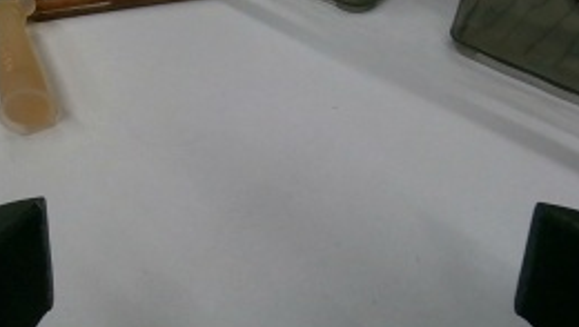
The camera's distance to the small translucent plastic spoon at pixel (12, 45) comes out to 189 mm.
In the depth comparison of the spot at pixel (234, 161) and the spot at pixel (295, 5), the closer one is the spot at pixel (234, 161).
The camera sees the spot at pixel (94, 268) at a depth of 140 mm.
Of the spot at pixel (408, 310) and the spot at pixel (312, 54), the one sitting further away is the spot at pixel (312, 54).
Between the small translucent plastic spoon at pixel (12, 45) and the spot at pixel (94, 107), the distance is 45 mm.
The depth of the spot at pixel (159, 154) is 170 mm.
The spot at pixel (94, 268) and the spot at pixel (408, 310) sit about 91 mm from each other.
